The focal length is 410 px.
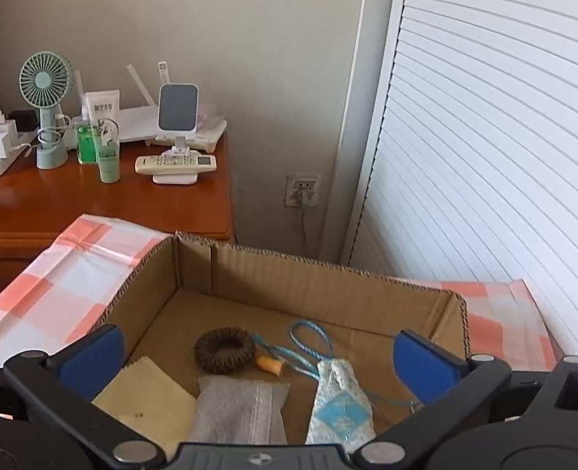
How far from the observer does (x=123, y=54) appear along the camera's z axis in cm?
78.3

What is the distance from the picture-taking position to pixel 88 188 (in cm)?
63.1

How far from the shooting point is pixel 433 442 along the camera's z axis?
0.193 ft

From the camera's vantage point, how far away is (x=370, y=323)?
357 mm

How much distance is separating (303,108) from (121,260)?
0.635 m

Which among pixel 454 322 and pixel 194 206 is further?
pixel 194 206

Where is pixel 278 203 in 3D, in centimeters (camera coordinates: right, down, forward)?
(-2.6, -8.1, 106.5)

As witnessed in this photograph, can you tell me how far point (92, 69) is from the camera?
785 mm

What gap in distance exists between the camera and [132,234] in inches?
17.98

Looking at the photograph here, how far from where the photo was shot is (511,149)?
483 mm

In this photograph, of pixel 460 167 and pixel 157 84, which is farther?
pixel 157 84

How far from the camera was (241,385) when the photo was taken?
0.278 meters

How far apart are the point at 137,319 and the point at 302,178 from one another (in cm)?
76.8

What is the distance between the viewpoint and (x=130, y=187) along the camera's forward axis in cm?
64.7

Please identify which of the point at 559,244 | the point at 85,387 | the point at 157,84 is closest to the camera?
the point at 85,387

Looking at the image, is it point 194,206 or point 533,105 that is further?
point 194,206

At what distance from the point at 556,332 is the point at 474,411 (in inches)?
16.96

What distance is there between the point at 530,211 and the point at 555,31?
22.0 centimetres

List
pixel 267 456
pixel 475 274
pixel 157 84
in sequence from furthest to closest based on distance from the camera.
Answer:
pixel 157 84 → pixel 475 274 → pixel 267 456

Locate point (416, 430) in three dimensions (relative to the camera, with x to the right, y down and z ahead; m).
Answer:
(0.022, 0.033, 0.063)

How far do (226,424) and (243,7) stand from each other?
0.792 meters

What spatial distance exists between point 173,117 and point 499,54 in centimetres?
50.9

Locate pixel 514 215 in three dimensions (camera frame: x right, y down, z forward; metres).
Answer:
(0.289, -0.024, 0.483)
